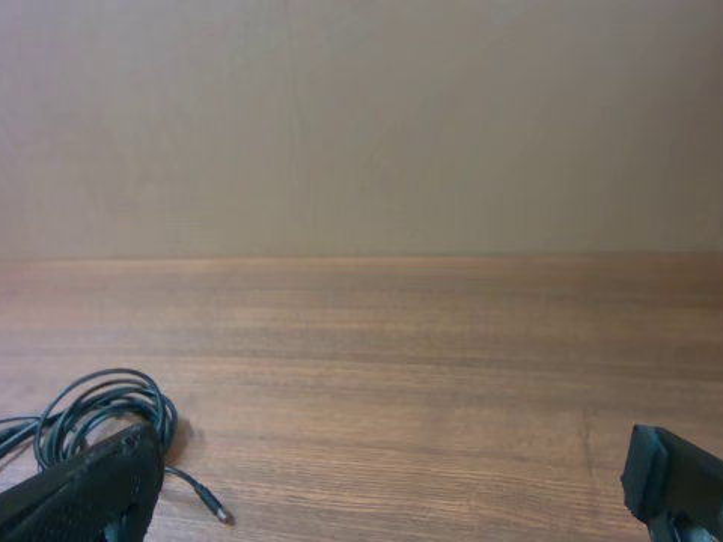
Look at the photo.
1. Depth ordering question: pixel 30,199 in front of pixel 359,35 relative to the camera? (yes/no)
No.
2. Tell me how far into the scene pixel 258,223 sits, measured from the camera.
Approximately 26.2 in.
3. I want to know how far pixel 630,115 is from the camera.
Approximately 19.5 in.
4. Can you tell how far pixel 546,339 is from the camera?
Approximately 16.9 in.
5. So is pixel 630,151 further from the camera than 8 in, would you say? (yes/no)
Yes.
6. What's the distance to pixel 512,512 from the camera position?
Approximately 11.1 in.
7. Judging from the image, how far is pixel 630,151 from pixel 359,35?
Approximately 12.7 in.
